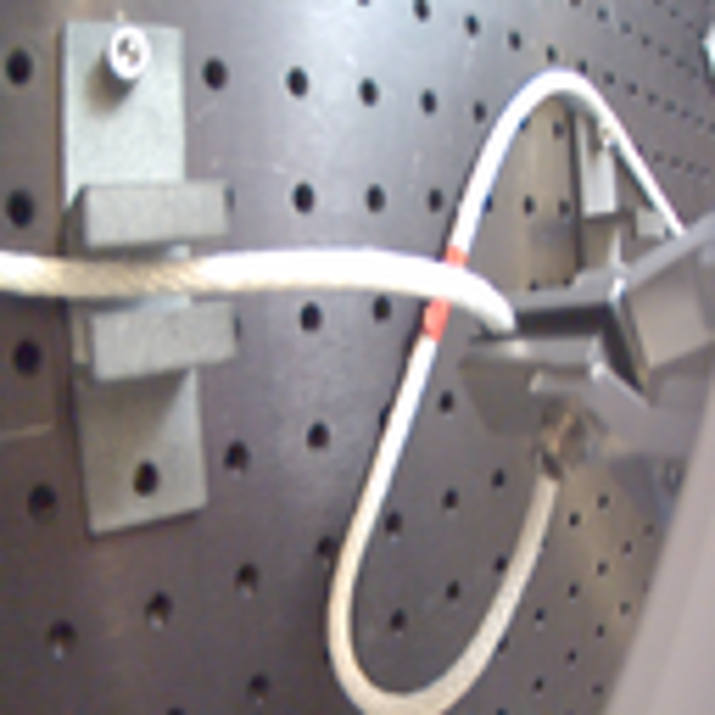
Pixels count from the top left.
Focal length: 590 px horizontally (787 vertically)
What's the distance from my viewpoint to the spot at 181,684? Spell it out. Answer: Fourteen centimetres
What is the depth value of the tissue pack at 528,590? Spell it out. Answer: No tissue pack in view
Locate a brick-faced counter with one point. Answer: Not in the image
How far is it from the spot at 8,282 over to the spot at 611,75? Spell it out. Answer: Twenty-seven centimetres
